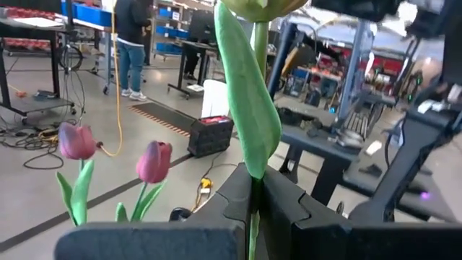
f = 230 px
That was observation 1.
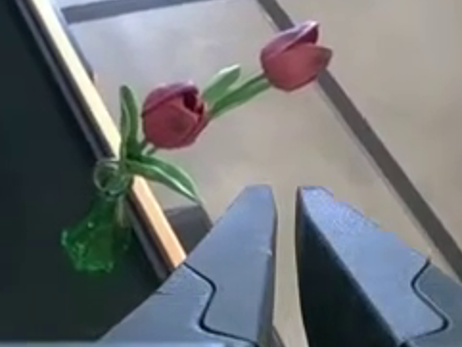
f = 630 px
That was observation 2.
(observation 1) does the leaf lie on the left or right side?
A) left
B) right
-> A) left
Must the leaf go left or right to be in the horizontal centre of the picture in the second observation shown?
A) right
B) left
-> A) right
